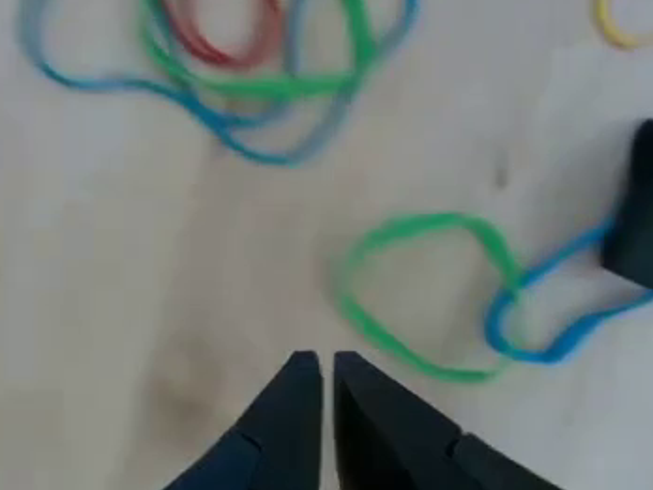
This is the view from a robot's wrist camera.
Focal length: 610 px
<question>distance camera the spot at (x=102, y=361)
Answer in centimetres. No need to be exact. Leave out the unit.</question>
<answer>18</answer>
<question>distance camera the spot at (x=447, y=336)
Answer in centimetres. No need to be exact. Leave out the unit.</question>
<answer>21</answer>
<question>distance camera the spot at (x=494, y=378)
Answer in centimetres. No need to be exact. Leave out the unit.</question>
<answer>21</answer>
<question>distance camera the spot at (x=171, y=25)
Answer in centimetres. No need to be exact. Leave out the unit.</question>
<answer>17</answer>
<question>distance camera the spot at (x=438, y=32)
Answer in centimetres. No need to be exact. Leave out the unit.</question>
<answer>19</answer>
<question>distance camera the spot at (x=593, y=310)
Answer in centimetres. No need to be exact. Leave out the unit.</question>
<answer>22</answer>
